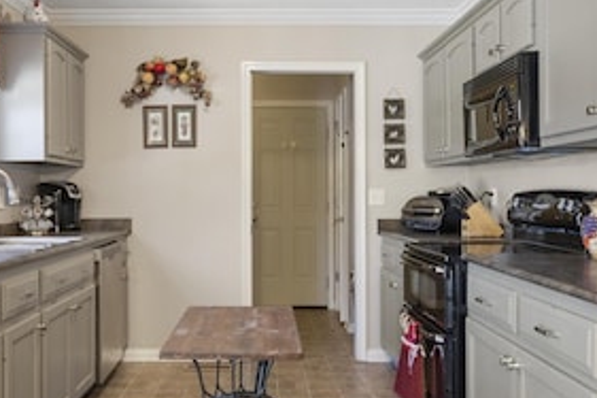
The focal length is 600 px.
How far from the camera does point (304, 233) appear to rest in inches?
256

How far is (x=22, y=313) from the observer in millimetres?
2352

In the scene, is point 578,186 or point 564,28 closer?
point 564,28

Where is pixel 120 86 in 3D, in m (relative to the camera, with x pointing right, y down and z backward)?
(-1.29, -0.81, -4.21)

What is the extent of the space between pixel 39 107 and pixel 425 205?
243 cm

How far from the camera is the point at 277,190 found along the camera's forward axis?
647 centimetres

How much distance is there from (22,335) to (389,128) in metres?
2.90

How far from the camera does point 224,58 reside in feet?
14.0

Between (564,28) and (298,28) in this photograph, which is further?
(298,28)

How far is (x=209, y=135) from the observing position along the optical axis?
427 cm

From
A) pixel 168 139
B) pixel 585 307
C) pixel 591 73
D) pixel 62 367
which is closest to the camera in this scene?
pixel 585 307

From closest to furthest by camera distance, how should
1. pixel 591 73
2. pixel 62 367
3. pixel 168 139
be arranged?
pixel 591 73, pixel 62 367, pixel 168 139

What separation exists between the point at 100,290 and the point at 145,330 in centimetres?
85

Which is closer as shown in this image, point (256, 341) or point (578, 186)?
point (256, 341)

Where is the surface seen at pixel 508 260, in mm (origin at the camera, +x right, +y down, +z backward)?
(785, 233, -2370)

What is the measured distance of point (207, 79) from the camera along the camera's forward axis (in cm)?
426

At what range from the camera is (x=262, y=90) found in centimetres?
631

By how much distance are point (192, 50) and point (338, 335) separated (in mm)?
2650

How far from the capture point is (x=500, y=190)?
392 cm

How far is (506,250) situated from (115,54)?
291cm

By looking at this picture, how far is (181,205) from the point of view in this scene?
427 centimetres

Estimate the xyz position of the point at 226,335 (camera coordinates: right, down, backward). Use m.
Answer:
(-0.23, 0.42, -1.87)

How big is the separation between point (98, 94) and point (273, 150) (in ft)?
8.42
